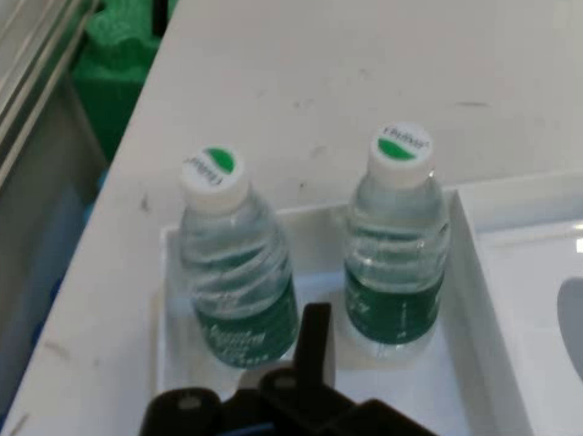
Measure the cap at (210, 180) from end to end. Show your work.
Physical size: about 3.1 cm
Edges: (181, 180), (248, 180)
Size in pixels = 248 - 181 = 67 px
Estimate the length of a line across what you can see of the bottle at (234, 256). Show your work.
Physical size: about 5.6 cm
Edges: (181, 266), (286, 247)
Size in pixels = sqrt((286 - 181)^2 + (266 - 247)^2) = 107 px
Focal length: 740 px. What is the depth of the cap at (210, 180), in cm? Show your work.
Depth = focal length * physical size / size in pixels = 740 * 3.1 / 67 = 34.2 cm
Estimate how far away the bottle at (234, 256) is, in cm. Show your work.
Depth = focal length * physical size / size in pixels = 740 * 5.6 / 107 = 38.7 cm
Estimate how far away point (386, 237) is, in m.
0.388
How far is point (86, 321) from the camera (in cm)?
52.0
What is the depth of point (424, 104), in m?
0.645
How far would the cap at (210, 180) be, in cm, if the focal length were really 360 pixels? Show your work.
Depth = focal length * physical size / size in pixels = 360 * 3.1 / 67 = 16.7 cm
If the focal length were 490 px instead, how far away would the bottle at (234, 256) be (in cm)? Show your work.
Depth = focal length * physical size / size in pixels = 490 * 5.6 / 107 = 25.6 cm
